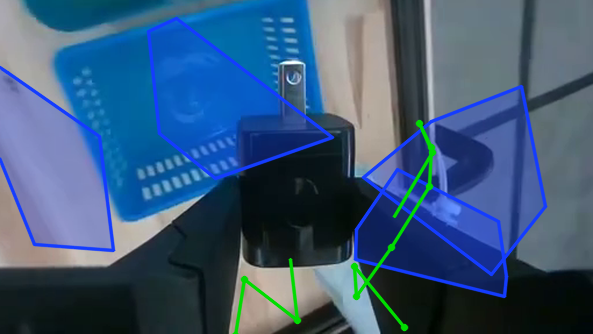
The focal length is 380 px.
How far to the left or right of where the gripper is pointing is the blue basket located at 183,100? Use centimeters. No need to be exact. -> The off-center distance of the blue basket located at 183,100 from the gripper centerline is 7 centimetres to the left.
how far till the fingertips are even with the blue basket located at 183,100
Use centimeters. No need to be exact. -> The axial distance from the jaws to the blue basket located at 183,100 is 18 centimetres.
